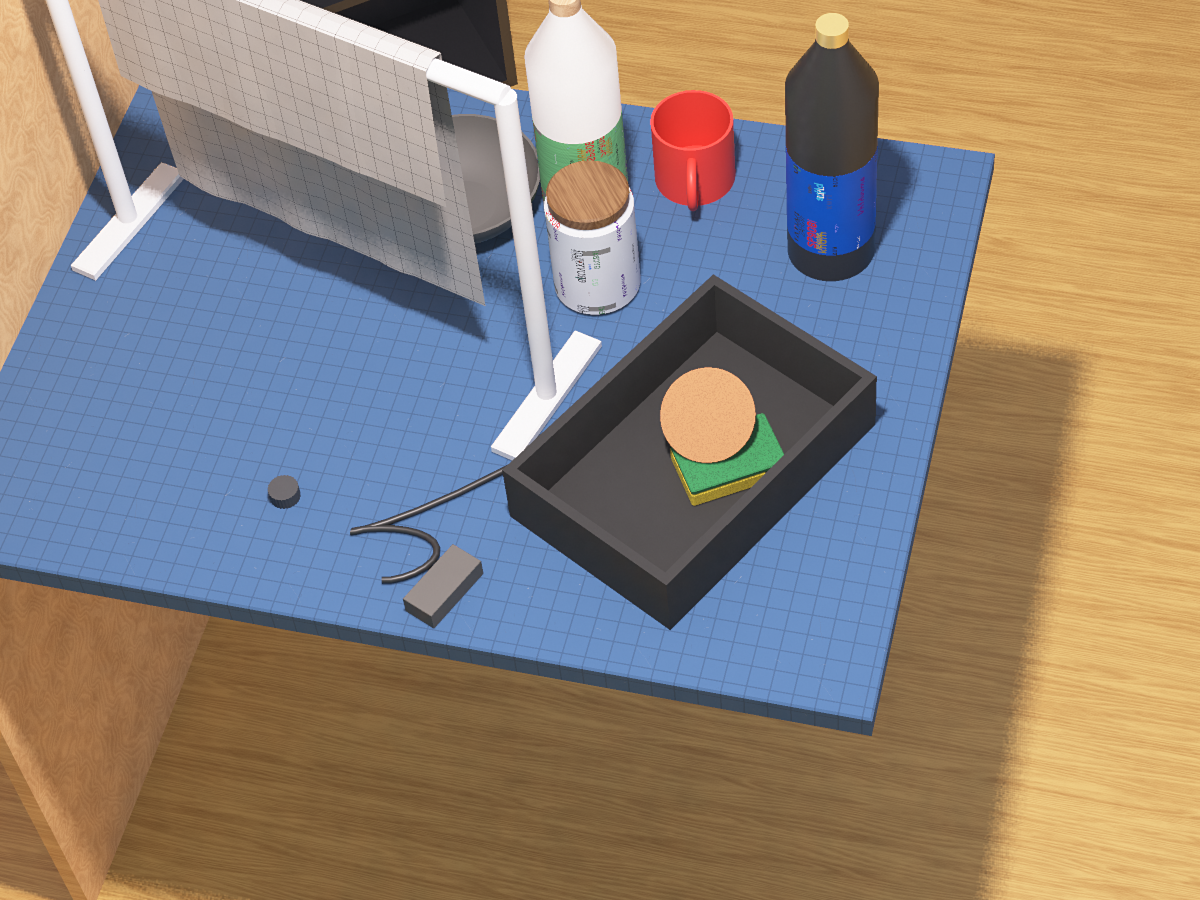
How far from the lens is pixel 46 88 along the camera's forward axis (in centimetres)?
255.3

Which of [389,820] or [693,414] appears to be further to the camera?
[389,820]

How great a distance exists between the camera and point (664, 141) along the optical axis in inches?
100.84

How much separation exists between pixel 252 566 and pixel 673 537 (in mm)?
396

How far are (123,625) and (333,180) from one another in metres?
0.790

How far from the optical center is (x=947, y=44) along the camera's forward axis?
3.779 meters

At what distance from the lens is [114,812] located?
3051 millimetres

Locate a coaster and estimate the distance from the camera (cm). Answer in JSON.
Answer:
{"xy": [708, 415], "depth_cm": 239.0}

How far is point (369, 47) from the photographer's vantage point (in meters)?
2.176

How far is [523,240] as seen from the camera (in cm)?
227.8

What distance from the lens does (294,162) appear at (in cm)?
242.8

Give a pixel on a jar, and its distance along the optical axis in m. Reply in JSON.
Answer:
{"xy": [592, 237], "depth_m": 2.441}

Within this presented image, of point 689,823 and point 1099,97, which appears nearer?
point 689,823

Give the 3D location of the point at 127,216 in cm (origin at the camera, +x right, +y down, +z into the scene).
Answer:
(-48.8, -24.1, 263.4)

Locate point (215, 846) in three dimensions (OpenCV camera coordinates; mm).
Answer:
(-463, 478, 3071)

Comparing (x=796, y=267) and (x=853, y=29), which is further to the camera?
(x=853, y=29)

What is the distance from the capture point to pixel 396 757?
10.257ft

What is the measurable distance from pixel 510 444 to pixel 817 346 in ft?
1.007

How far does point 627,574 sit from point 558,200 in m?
0.386
